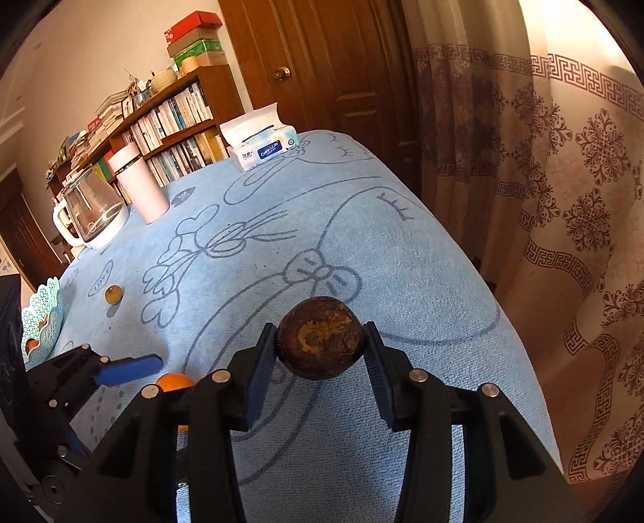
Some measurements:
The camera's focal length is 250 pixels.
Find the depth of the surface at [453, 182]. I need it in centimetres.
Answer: 70.5 centimetres
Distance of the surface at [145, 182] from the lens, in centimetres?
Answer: 36.0 centimetres
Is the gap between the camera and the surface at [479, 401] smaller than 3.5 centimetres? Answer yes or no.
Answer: No
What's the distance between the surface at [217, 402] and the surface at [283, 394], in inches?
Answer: 3.1 inches
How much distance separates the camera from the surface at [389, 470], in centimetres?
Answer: 8.5 centimetres
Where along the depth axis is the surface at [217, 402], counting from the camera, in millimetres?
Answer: 64 millimetres
